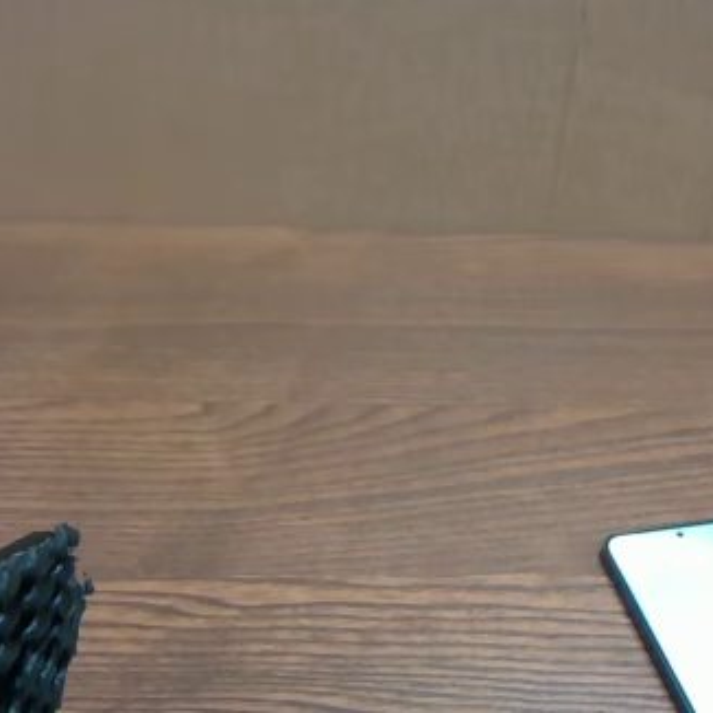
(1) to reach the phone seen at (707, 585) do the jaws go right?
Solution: yes
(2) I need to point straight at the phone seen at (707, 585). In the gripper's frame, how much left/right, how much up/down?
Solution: You'd move 0.122 m to the right and 0.160 m down.
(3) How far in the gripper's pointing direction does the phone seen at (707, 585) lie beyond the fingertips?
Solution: Estimated 0.149 m.
